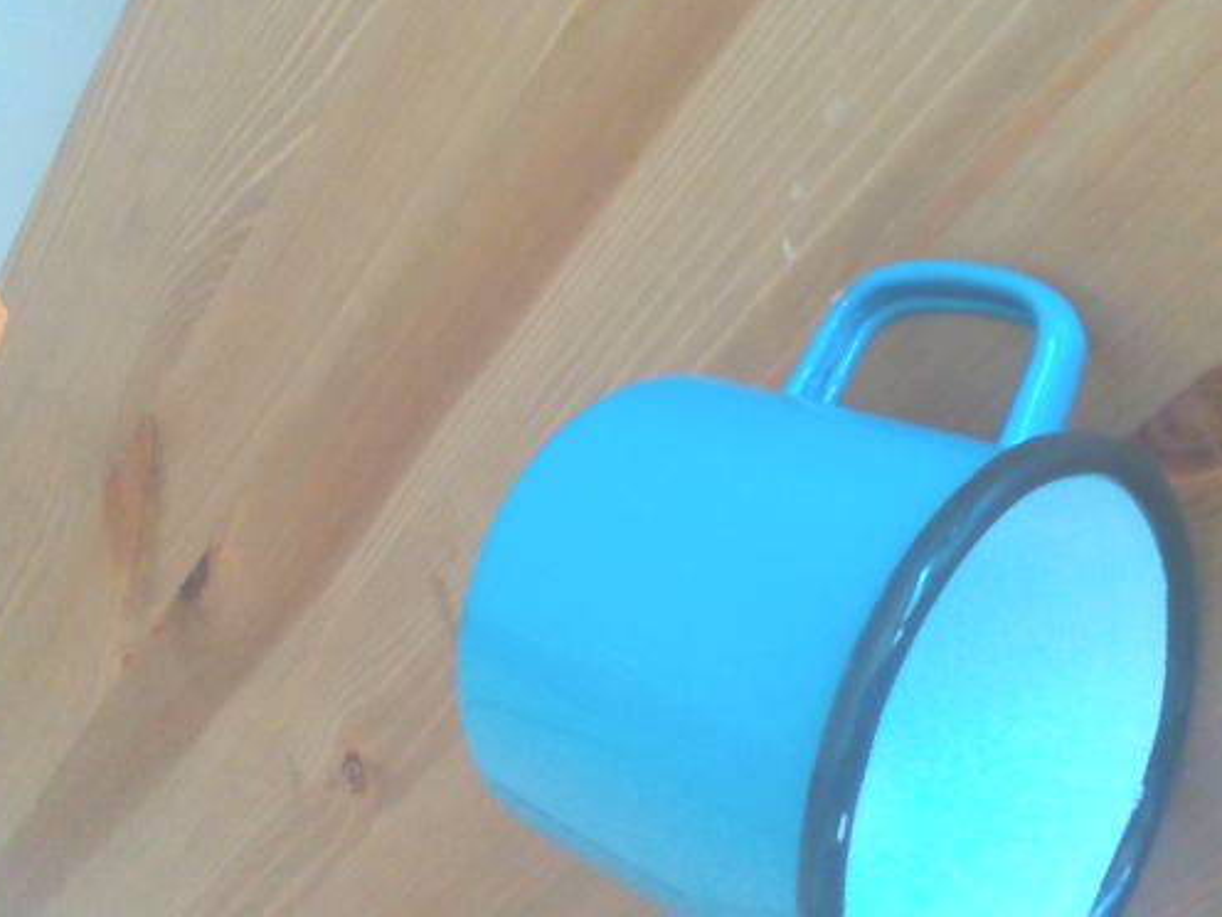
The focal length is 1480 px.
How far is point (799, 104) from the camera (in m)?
0.280
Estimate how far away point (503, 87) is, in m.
0.330
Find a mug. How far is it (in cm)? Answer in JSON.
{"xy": [806, 656], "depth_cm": 18.0}
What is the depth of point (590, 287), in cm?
31.6
